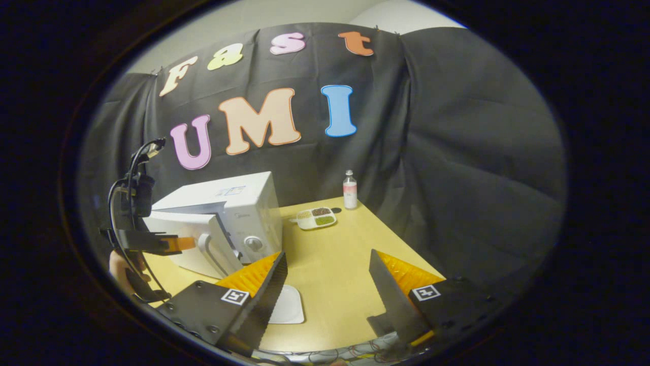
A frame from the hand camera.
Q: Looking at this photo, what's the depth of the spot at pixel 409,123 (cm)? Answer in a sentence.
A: The camera sees the spot at pixel 409,123 at a depth of 75.8 centimeters.
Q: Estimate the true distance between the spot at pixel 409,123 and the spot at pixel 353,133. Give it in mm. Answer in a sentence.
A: In the real scene, the spot at pixel 409,123 and the spot at pixel 353,133 are separated by 348 millimeters, point to point.
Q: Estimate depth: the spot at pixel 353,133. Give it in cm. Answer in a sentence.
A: From the viewpoint of this photo, the spot at pixel 353,133 is 75.7 centimeters away.
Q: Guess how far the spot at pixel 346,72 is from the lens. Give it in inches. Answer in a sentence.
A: From the viewpoint of this photo, the spot at pixel 346,72 is 24.5 inches away.
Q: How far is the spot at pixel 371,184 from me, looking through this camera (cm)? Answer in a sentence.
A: The estimated depth of the spot at pixel 371,184 from the camera is 85.9 centimeters.
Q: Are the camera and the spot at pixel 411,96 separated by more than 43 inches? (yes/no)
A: no
